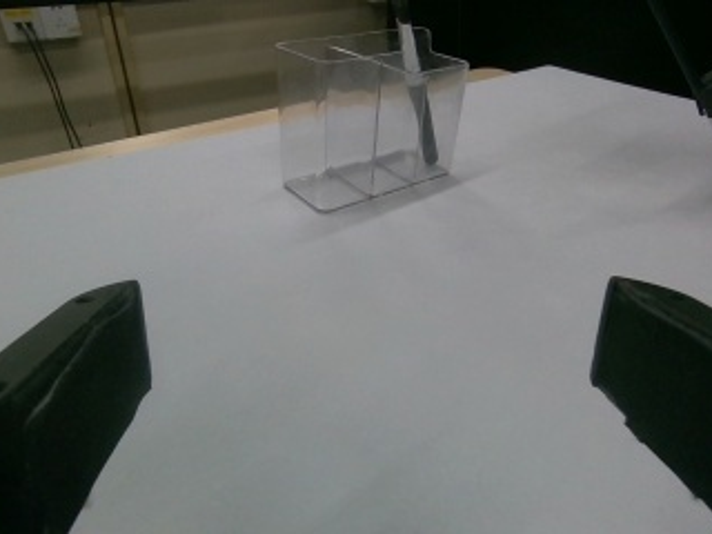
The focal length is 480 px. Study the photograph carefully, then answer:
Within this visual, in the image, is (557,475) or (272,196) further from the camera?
(272,196)

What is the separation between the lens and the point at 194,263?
0.916ft

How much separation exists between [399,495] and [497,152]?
339 mm

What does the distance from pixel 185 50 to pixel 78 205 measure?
49.53 inches

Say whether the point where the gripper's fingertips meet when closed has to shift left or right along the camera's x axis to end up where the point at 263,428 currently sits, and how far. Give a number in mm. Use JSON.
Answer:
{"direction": "left", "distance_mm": 39}

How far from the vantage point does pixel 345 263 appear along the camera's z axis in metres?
0.287

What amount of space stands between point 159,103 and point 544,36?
1.082 meters

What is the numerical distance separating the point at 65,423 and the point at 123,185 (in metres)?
0.336

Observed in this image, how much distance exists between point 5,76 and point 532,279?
1.372m

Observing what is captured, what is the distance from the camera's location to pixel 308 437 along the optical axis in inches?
7.44

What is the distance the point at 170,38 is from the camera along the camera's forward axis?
1.349 meters

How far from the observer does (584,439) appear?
0.644ft

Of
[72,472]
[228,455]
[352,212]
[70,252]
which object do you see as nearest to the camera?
[72,472]

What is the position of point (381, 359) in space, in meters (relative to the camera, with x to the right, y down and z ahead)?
(0.011, 0.043, 0.225)

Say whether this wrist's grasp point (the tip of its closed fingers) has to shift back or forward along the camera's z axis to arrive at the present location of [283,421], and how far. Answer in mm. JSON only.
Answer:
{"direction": "forward", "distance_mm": 80}

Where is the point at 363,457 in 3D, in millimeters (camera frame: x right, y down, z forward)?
(3, 72, 183)

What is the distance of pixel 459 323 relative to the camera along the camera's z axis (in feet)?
0.815

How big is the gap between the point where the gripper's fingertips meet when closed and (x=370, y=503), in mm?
93

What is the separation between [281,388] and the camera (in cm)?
20.8

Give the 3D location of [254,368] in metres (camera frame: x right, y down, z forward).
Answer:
(-0.046, 0.046, 0.216)

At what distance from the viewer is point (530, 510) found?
17.1 cm

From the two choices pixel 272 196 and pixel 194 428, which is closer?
pixel 194 428

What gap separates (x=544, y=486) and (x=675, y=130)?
0.459 metres

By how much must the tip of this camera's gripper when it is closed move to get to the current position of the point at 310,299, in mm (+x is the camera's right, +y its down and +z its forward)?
(-27, 10, 145)

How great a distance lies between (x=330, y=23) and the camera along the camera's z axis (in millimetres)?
1657

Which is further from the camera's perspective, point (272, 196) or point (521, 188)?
point (521, 188)

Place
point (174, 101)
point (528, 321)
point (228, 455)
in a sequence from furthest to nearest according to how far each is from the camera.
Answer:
point (174, 101)
point (528, 321)
point (228, 455)
